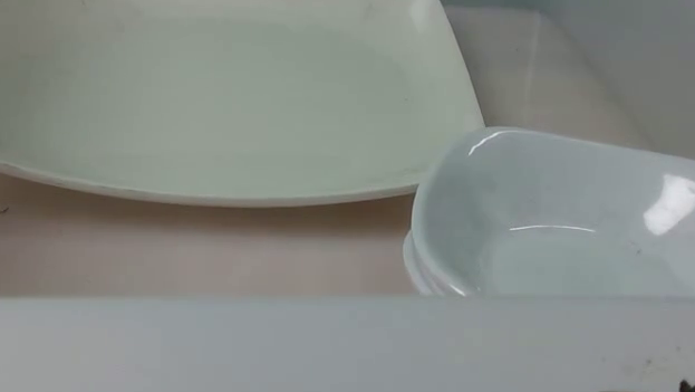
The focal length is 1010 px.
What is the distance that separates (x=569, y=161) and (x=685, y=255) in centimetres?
5.3

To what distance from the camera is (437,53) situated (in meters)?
0.522

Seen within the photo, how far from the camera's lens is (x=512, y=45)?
0.580 metres

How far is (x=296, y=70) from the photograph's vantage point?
51.5cm

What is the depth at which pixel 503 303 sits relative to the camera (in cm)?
14.5

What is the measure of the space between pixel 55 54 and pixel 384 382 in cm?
40.3

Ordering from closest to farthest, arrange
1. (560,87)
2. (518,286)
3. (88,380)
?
(88,380)
(518,286)
(560,87)

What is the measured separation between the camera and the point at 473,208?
36.6 centimetres

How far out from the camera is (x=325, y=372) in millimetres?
134

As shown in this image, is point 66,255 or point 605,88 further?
point 605,88

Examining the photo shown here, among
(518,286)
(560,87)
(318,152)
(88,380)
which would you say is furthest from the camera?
(560,87)

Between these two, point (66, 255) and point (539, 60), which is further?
point (539, 60)

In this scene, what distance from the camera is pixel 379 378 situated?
133 millimetres

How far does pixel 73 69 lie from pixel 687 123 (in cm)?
28.9

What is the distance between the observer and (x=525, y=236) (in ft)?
1.225

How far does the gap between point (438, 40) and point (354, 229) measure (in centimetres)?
15.5

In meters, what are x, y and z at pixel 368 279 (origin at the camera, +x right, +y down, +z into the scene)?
(0.008, 0.032, 0.385)

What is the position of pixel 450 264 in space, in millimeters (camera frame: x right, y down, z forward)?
(34, 23, 341)

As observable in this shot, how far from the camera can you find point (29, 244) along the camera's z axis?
38.5 cm

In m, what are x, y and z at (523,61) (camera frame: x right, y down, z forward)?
(0.097, -0.074, 0.562)

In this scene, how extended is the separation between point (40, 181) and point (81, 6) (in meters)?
0.171

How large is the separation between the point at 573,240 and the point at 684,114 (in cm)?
12.2
